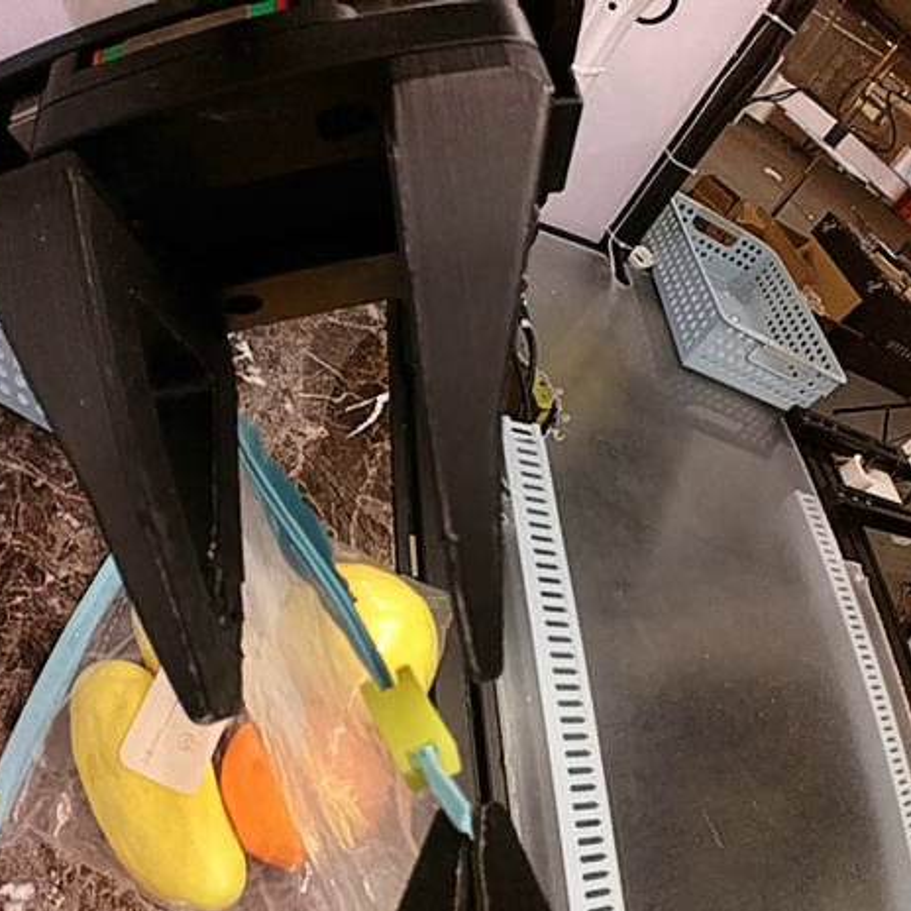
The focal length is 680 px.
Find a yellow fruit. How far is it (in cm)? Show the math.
Pixel: (397, 617)
Opposite edges: (368, 566), (433, 680)
Size in pixels = √((433 − 368)² + (680 − 566)²) = 131 px
Physical size ≈ 6.3 cm
Depth = focal length × physical size / size in pixels = 680 × 6.3 / 131 = 32.7 cm
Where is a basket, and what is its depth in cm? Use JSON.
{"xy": [723, 324], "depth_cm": 64.8}
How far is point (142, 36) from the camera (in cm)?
7.6
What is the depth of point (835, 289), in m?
2.994
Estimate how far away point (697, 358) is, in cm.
69.0
